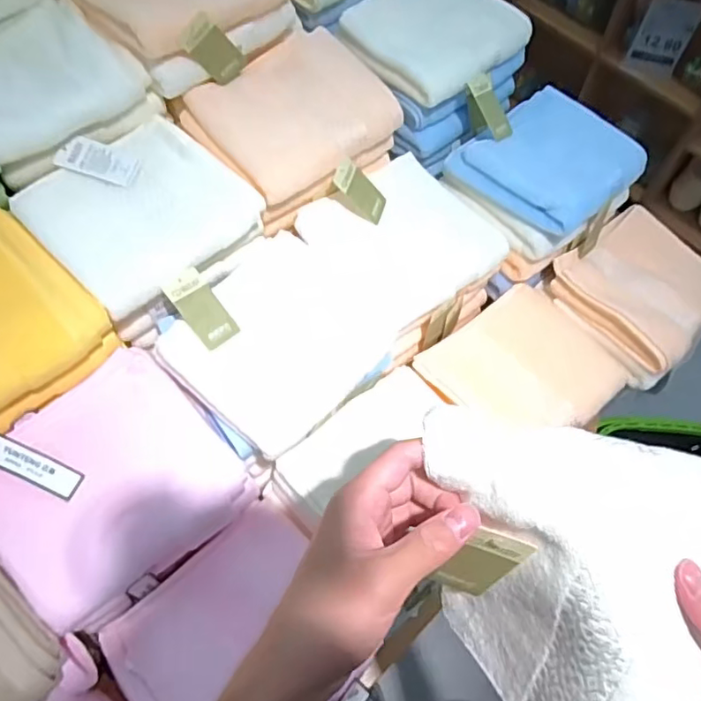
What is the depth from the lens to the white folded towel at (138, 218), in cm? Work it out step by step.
Opposite edges: (62, 264), (218, 160)
True size across the line of sight ≈ 19.1 cm
Size in pixels = √((218 − 62)² + (264 − 160)²) = 187 px
Focal length ≈ 580 px
Depth = focal length × true size ÷ size in pixels = 580 × 19.1 ÷ 187 = 59.2 cm
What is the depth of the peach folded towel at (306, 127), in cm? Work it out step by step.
Opposite edges: (224, 156), (367, 68)
True size across the line of sight ≈ 18.5 cm
Size in pixels = √((367 − 224)² + (156 − 68)²) = 168 px
Depth = focal length × true size ÷ size in pixels = 580 × 18.5 ÷ 168 = 63.9 cm
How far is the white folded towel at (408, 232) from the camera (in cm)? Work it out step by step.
Opposite edges: (323, 198), (442, 304)
True size across the line of sight ≈ 18.5 cm
Size in pixels = √((442 − 323)² + (304 − 198)²) = 159 px
Depth = focal length × true size ÷ size in pixels = 580 × 18.5 ÷ 159 = 67.5 cm
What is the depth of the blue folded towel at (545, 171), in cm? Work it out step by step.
Opposite edges: (444, 174), (646, 153)
True size across the line of sight ≈ 23.8 cm
Size in pixels = √((646 − 444)² + (174 − 153)²) = 203 px
Depth = focal length × true size ÷ size in pixels = 580 × 23.8 ÷ 203 = 68.0 cm
